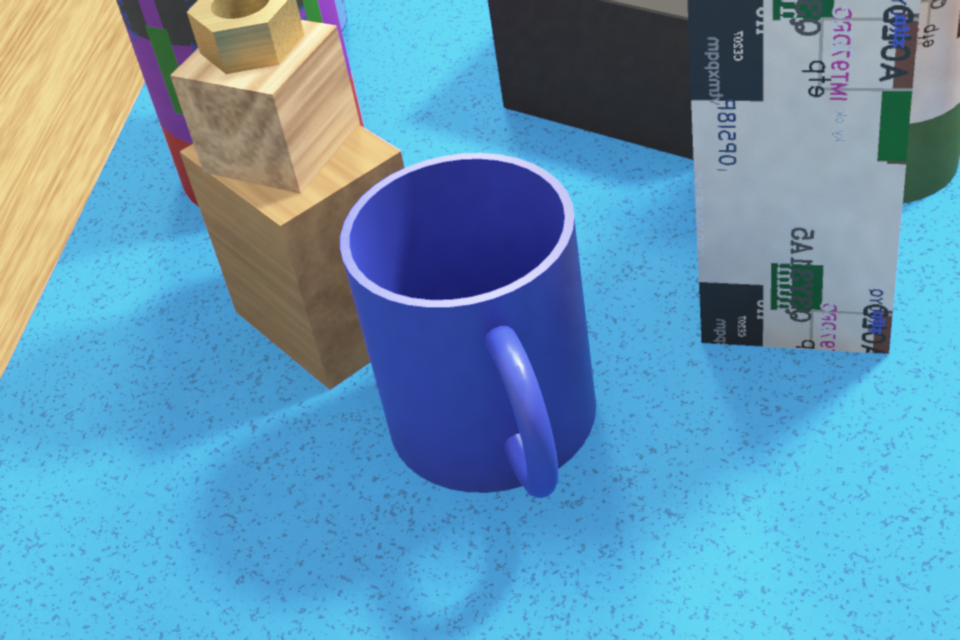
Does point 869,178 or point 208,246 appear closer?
point 869,178

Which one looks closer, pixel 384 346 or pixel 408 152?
pixel 384 346

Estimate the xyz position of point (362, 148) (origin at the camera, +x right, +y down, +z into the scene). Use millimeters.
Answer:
(-42, -62, 514)

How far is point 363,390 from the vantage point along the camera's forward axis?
542 mm

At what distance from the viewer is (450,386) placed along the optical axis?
1.514 ft

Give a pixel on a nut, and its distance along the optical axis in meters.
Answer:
(245, 35), 0.474 meters

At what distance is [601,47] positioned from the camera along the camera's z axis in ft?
1.976

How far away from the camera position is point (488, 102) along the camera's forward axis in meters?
0.668

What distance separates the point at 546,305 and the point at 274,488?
131 millimetres

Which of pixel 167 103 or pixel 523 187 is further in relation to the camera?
pixel 167 103

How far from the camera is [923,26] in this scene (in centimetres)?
52.0

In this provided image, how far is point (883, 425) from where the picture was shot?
1.625 feet

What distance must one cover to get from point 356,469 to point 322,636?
7.1 cm

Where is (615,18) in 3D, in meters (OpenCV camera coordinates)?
(0.056, -0.125, 0.588)

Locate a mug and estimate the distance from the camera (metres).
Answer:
(465, 342), 0.447 metres

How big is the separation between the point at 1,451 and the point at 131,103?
192.1 centimetres

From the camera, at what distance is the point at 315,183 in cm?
50.3

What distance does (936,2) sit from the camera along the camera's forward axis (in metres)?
0.514

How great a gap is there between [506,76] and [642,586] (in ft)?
0.899
